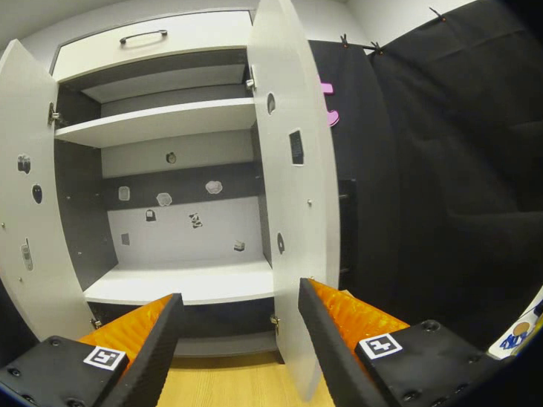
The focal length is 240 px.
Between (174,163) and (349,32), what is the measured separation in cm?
120.1

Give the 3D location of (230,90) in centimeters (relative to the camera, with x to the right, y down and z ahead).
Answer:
(-10.7, -36.7, 60.3)

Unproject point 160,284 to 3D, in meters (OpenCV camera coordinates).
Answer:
(-0.258, 0.226, 0.499)

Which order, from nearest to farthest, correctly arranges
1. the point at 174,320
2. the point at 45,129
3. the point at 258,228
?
the point at 174,320 < the point at 45,129 < the point at 258,228

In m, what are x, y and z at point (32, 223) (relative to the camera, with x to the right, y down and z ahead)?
(-0.404, 0.049, 0.251)

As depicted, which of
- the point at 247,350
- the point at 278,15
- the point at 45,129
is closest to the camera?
the point at 278,15

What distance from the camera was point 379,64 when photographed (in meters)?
0.809

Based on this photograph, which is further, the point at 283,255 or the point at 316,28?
the point at 316,28

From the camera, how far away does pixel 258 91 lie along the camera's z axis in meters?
0.362

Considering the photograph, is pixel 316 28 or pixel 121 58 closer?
pixel 121 58

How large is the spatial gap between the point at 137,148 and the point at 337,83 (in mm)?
759

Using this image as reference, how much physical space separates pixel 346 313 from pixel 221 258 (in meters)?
0.629

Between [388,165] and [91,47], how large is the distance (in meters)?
1.025

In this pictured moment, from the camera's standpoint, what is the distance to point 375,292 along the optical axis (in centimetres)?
89.6

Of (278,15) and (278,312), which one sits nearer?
(278,15)

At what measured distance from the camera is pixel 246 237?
69.9 cm

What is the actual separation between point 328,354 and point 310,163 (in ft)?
0.566

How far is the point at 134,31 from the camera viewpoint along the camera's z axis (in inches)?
12.07

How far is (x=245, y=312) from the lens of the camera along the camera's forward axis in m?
0.541

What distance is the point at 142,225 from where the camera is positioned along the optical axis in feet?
2.046

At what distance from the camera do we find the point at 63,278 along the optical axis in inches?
12.43

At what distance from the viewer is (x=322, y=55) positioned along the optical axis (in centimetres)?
75.8

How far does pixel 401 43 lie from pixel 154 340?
120.5cm
